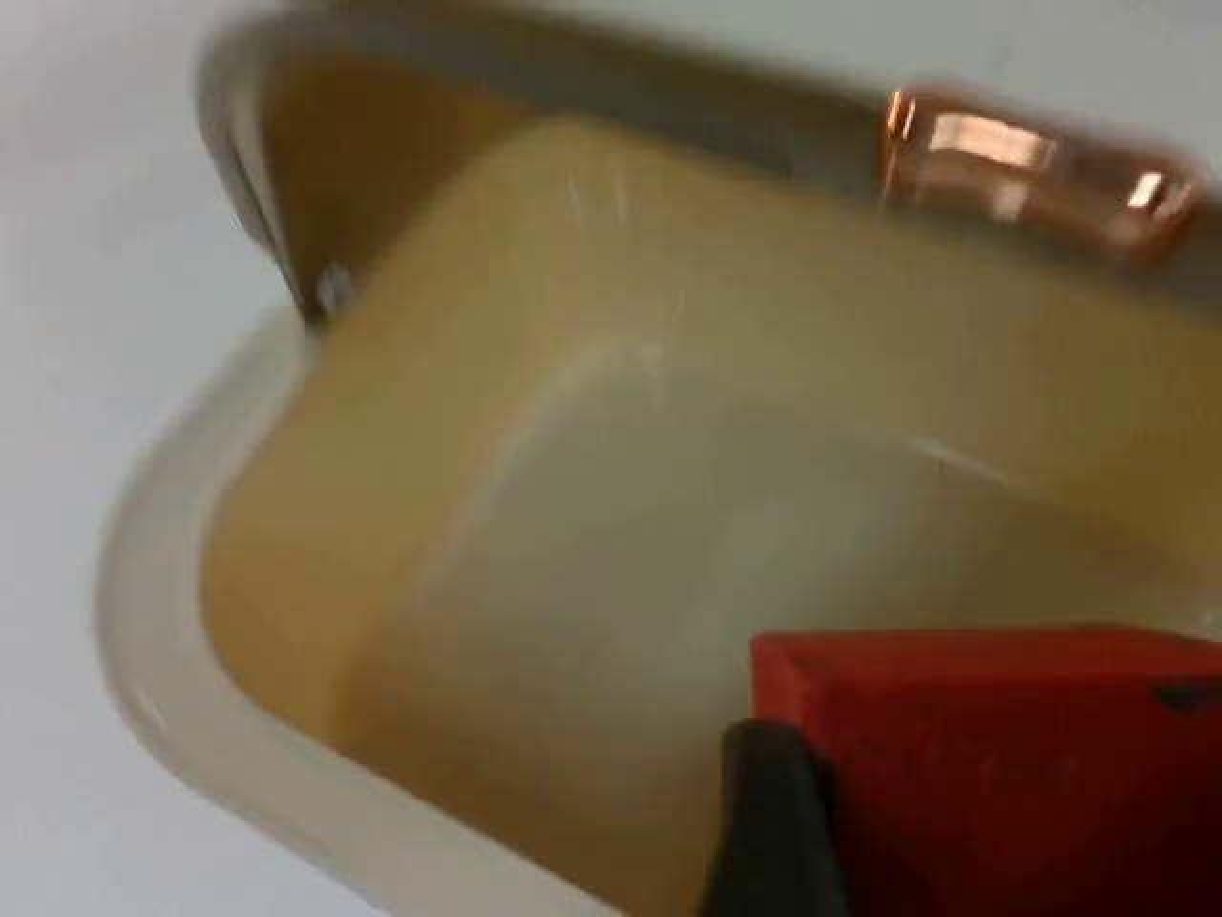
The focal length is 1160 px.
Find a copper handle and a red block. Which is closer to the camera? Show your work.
Copper handle: at (951, 151), depth ≈ 17.3 cm
Red block: at (1024, 772), depth ≈ 11.1 cm
Compare the depths: 11.1 < 17.3
Closer to the camera: red block
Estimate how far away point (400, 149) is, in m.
0.307
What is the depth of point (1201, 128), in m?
0.436
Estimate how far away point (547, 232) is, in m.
0.401
